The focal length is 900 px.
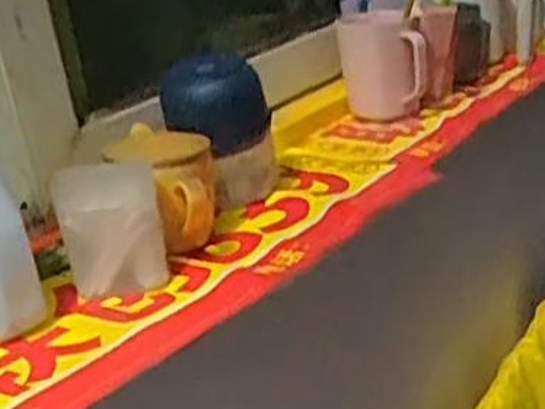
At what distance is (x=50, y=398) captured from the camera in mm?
488

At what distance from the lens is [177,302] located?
0.59m

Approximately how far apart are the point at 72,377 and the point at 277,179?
12.04 inches

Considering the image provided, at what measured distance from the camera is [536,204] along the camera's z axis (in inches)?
53.82

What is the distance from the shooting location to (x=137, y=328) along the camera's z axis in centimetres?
56.5

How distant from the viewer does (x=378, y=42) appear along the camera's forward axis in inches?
32.48

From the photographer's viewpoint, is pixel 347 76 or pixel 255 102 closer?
pixel 255 102

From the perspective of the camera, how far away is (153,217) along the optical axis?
1.995 feet

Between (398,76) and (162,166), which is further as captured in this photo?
(398,76)

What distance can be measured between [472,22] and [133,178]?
45.8cm

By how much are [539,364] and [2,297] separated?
1.890ft

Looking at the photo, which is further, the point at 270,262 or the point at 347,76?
the point at 347,76

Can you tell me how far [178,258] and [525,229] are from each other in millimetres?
920

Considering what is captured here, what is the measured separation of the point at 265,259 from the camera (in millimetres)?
628

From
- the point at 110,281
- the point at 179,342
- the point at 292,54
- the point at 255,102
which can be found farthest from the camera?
the point at 292,54

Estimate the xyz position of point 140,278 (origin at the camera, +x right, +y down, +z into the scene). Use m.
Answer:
(-0.088, 0.050, 0.607)

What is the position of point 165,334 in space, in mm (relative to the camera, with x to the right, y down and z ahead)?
(-64, 78, 545)

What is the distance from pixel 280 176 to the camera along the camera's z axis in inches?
30.33

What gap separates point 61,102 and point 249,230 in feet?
0.54

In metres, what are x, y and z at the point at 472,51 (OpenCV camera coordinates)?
(0.206, -0.158, 0.917)

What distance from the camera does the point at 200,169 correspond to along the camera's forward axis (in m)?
0.63

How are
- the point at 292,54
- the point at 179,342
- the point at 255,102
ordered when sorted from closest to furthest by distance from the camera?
the point at 179,342 → the point at 255,102 → the point at 292,54

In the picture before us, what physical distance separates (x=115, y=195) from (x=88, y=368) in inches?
5.05
